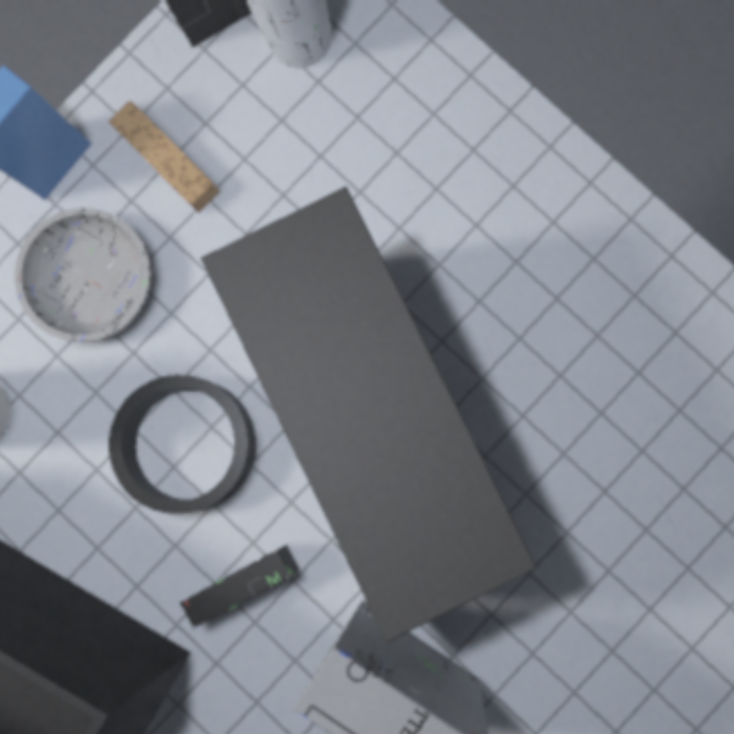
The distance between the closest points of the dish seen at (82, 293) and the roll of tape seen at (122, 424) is 4.2 centimetres.
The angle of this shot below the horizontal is 80 degrees.
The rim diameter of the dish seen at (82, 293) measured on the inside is 8.4 centimetres.
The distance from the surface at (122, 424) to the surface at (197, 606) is 13.2 centimetres.
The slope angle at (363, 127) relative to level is 0 degrees.
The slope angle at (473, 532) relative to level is 0 degrees.
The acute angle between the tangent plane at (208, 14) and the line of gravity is 0 degrees.
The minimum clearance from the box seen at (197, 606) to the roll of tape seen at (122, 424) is 4.7 centimetres.
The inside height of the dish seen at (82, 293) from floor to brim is 1.7 centimetres.
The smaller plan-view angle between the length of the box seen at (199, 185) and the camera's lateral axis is 46 degrees.
